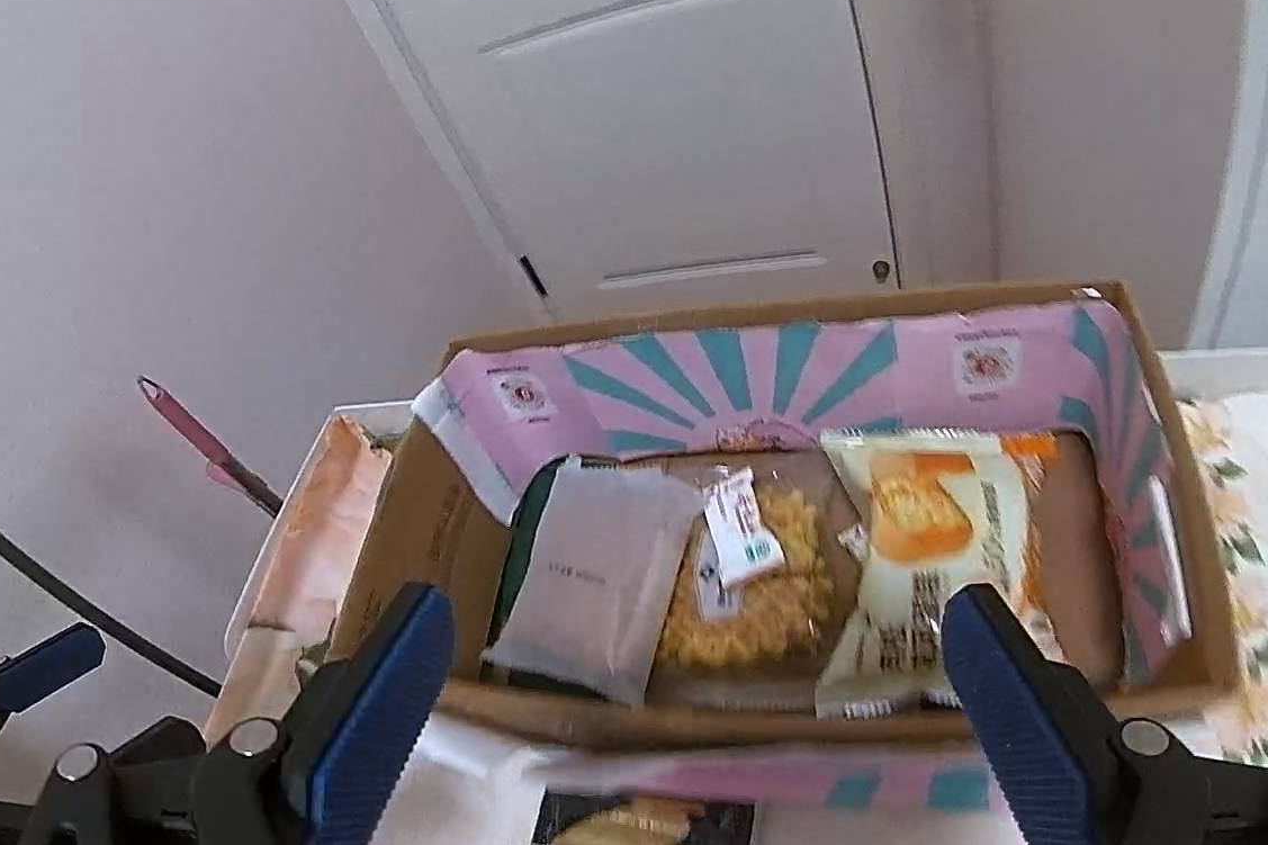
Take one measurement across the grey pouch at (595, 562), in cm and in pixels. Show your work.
Actual size: about 9.8 cm
Edge pixels: (561, 682), (622, 469)
Apparent size = sqrt((622 - 561)^2 + (682 - 469)^2) = 222 px
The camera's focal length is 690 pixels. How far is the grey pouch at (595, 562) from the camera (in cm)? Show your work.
Depth = focal length * actual size / apparent size = 690 * 9.8 / 222 = 30.5 cm
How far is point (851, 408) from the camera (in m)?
0.307
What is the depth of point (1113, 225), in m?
0.432
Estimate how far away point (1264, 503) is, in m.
0.249
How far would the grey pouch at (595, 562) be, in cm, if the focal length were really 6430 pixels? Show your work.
Depth = focal length * actual size / apparent size = 6430 * 9.8 / 222 = 283.8 cm
